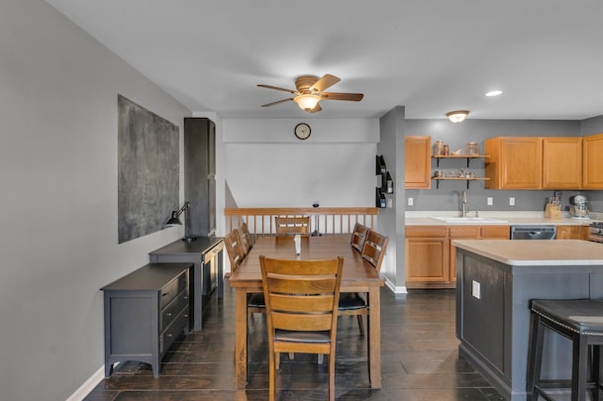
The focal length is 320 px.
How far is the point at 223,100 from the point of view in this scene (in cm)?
385

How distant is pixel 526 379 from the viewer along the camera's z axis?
2.02 metres

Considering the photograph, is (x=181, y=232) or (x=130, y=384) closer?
(x=130, y=384)

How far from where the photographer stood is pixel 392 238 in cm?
425

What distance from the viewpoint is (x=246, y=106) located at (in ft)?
13.6

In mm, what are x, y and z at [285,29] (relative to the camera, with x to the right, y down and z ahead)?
(-107, -1146, 2118)

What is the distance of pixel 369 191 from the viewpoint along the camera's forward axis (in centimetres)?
552

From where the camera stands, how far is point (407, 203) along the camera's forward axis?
489 cm

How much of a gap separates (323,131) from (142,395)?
13.1 ft

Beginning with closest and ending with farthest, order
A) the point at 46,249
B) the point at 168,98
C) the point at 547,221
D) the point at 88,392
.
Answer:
the point at 46,249, the point at 88,392, the point at 168,98, the point at 547,221

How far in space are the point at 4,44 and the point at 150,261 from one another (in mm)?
2031

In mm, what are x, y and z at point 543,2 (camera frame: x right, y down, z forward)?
(1392, -1142, 1834)

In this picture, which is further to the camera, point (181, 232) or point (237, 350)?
point (181, 232)

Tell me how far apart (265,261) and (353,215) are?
132 inches

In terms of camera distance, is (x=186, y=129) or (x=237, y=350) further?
(x=186, y=129)

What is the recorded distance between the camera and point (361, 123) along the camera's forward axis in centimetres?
494

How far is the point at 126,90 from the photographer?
267 centimetres

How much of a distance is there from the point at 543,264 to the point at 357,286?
3.80 feet

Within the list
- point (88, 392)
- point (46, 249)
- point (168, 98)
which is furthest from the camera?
point (168, 98)

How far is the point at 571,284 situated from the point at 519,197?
3.34 meters

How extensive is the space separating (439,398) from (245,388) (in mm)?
1294

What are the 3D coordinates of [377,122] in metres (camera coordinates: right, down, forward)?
(1.18, -1.22, 4.93)

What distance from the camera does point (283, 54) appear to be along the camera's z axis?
8.25 feet
